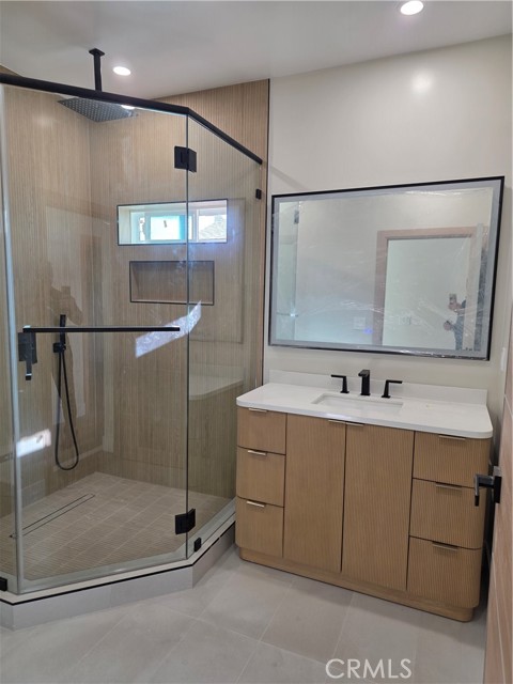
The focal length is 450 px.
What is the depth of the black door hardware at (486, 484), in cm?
105.8
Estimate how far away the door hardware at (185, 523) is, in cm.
220.5
